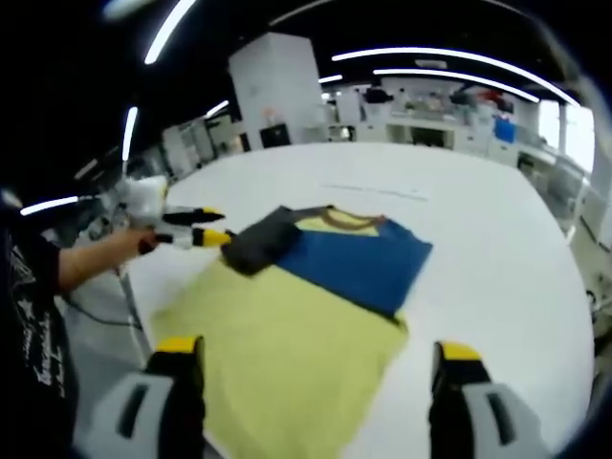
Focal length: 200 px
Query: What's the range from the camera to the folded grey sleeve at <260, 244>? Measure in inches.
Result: 13.4 inches.
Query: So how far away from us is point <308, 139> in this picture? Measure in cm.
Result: 263.6 centimeters.
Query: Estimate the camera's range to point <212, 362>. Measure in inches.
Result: 8.2 inches.
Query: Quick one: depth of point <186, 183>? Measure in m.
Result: 1.247 meters.
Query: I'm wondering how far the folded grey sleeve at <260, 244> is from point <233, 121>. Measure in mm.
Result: 3486 millimeters.
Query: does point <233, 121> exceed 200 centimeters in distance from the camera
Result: Yes.
